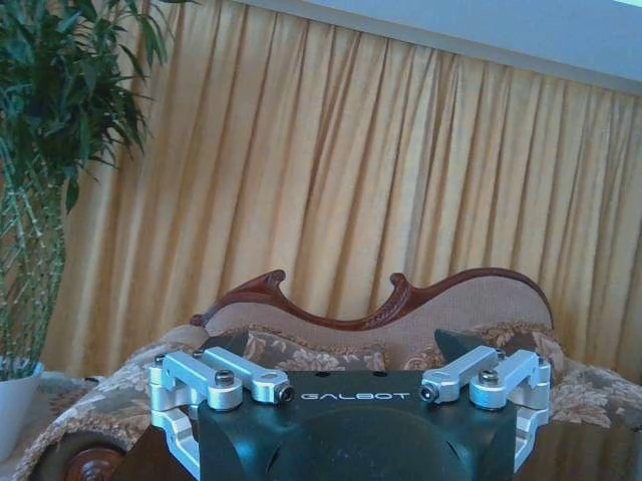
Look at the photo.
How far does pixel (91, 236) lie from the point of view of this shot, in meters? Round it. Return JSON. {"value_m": 2.2}
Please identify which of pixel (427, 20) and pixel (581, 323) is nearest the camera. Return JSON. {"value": "pixel (427, 20)"}
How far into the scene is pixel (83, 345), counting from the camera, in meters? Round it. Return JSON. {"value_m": 2.2}
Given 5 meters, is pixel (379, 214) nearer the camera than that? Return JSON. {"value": true}
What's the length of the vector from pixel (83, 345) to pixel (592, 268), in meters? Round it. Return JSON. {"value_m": 3.1}
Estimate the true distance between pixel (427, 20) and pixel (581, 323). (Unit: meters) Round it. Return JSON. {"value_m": 2.0}
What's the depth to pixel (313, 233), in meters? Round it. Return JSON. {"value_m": 2.4}
